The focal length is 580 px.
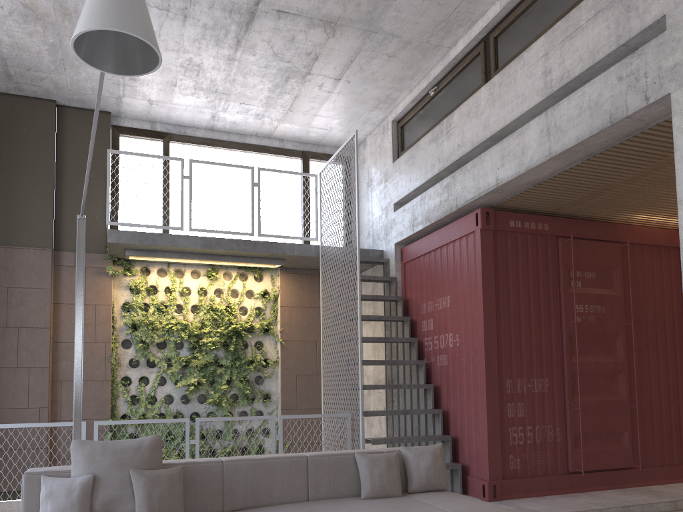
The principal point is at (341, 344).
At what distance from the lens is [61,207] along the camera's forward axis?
770cm

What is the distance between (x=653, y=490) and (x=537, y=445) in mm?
1470

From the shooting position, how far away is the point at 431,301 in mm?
7275

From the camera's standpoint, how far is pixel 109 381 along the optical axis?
7729 millimetres

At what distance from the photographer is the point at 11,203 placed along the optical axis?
7.39 meters

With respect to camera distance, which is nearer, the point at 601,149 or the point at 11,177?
the point at 601,149

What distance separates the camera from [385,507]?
3.96 m

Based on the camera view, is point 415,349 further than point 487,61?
Yes

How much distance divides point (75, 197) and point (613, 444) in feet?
24.3

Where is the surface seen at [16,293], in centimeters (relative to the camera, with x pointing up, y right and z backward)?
(64, -407, -731)

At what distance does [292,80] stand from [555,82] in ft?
11.4

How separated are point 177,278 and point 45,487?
5036 mm

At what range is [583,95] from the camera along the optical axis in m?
4.72

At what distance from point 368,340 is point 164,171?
392 cm

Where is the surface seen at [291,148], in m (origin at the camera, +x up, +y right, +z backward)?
(3.02, -0.77, -9.03)

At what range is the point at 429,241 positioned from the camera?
23.9 ft

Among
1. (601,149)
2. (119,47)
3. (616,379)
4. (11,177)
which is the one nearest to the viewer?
(119,47)

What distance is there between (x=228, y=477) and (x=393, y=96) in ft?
18.8

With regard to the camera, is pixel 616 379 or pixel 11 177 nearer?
pixel 616 379

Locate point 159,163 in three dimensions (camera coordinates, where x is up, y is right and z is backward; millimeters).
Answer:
(2571, -2589, -8330)

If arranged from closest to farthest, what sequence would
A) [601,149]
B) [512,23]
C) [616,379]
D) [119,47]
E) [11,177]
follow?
1. [119,47]
2. [601,149]
3. [512,23]
4. [616,379]
5. [11,177]

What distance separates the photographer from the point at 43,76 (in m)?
7.09

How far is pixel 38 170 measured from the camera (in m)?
7.53
